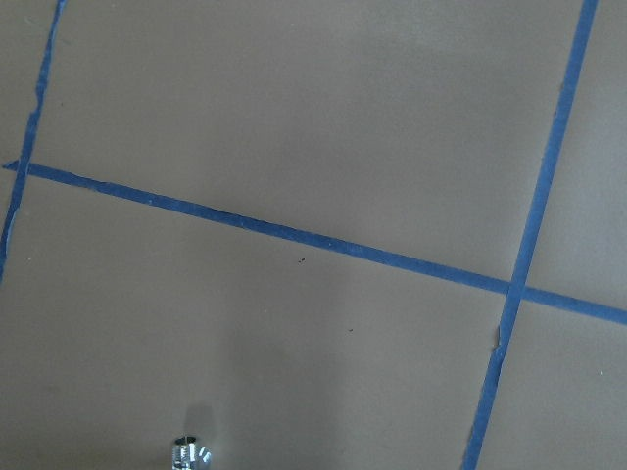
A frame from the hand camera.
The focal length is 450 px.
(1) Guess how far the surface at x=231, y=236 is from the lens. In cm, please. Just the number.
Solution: 35.5
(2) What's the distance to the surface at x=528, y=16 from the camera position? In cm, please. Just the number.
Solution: 33.3
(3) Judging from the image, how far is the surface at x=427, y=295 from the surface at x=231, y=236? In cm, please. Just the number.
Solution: 15.7
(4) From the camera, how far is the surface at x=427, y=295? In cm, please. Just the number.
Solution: 34.1
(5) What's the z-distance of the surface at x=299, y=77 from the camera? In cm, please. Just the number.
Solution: 35.0
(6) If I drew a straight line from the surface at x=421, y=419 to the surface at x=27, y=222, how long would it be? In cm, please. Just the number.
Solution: 35.1
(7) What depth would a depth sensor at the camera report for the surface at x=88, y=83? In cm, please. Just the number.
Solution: 36.6
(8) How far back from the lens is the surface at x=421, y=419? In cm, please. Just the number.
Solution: 34.1
